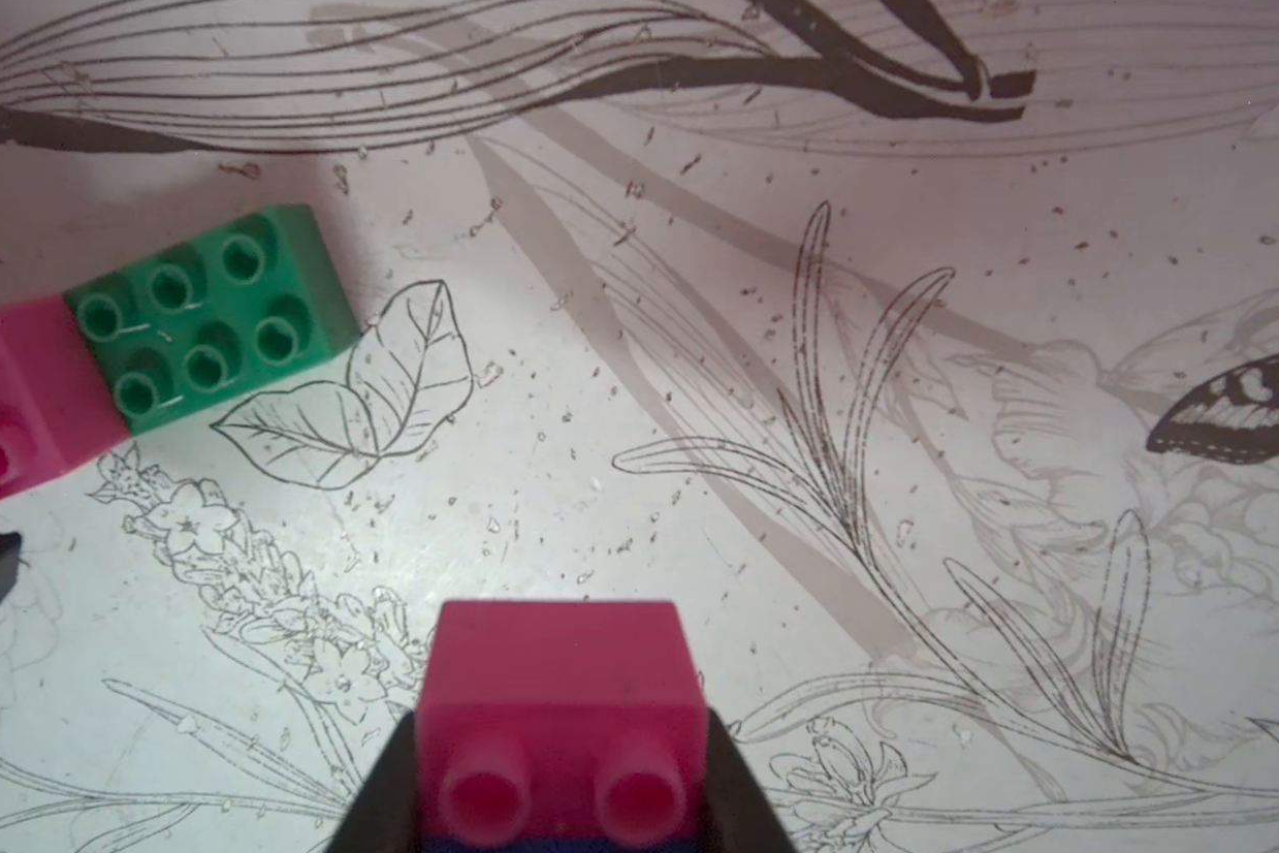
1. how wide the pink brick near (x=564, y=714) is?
3.0 centimetres
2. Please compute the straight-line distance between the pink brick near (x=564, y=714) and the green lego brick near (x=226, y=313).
10.7 centimetres
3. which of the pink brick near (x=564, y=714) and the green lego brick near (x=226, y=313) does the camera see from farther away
The green lego brick
